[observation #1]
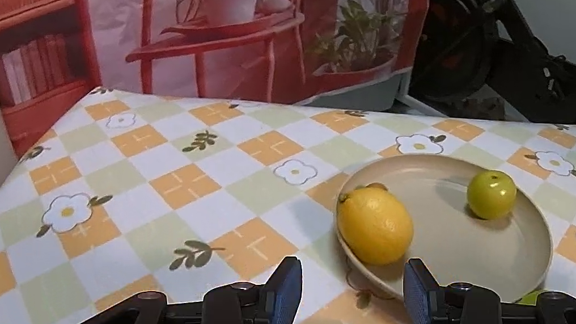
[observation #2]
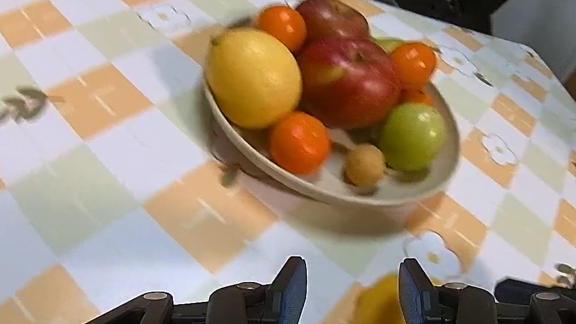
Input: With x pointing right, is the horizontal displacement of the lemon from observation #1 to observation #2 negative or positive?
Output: negative
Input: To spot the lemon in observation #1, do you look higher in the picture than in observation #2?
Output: no
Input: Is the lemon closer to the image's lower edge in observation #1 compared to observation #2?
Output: yes
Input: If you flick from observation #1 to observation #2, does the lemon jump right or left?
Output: left
